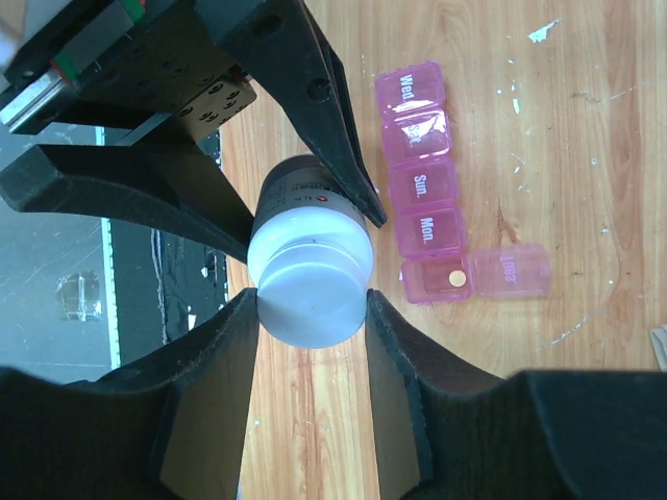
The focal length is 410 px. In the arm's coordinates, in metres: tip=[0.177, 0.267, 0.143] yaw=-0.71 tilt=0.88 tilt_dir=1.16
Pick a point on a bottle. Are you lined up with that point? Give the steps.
Bottle: at (311, 249)
Spot straight below the gripper: (312, 300)
Gap right in the picture ≈ 0.004 m
Gap up in the picture ≈ 0.020 m
Picture right, in the arm's axes = (cos(yaw), sin(yaw)) = (cos(-0.71), sin(-0.71)) = (0.758, -0.652)
Picture up, in the arm's axes = (-sin(yaw), cos(yaw)) = (0.652, 0.758)
Move = gap right × picture right + gap up × picture up = 0.004 × (0.758, -0.652) + 0.020 × (0.652, 0.758) = (0.016, 0.013) m
Target = tip + move = (0.177, 0.267) + (0.016, 0.013) = (0.193, 0.280) m
Length of the move = √(0.016² + 0.013²) = 0.021 m
Lined up (within 0.02 m)? 0.021 ≥ 0.02, so no
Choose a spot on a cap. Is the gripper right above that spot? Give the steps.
Cap: at (311, 291)
Spot straight below the gripper: (312, 300)
Gap right in the picture ≈ 0.005 m
Gap up in the picture ≈ 0.005 m
Picture right, in the arm's axes = (cos(yaw), sin(yaw)) = (cos(-0.71), sin(-0.71)) = (0.758, -0.652)
Picture up, in the arm's axes = (-sin(yaw), cos(yaw)) = (0.652, 0.758)
Move = gap right × picture right + gap up × picture up = 0.005 × (0.758, -0.652) + 0.005 × (0.652, 0.758) = (0.007, 0.001) m
Target = tip + move = (0.177, 0.267) + (0.007, 0.001) = (0.184, 0.268) m
Length of the move = √(0.007² + 0.001²) = 0.007 m
Lined up (within 0.02 m)? 0.007 < 0.02, so yes
